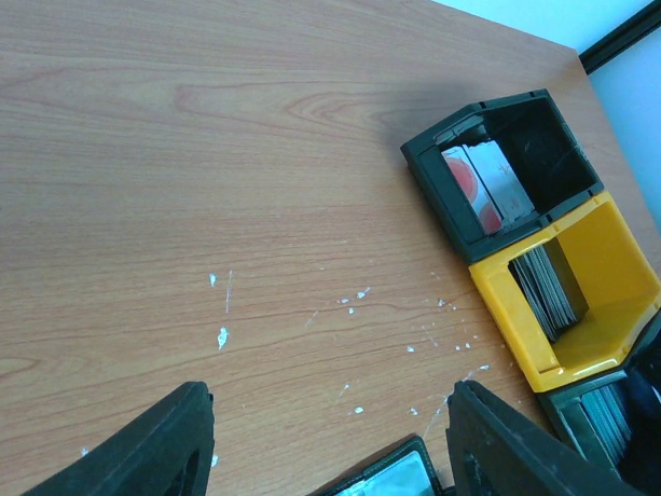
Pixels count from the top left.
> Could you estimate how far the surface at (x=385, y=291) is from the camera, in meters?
0.343m.
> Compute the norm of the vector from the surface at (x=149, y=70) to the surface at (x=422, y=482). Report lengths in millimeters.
353mm.
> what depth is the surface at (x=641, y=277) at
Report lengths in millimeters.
419mm.
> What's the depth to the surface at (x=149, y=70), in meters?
0.307m.
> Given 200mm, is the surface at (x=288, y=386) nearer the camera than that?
No.
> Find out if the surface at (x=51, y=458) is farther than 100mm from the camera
Yes.
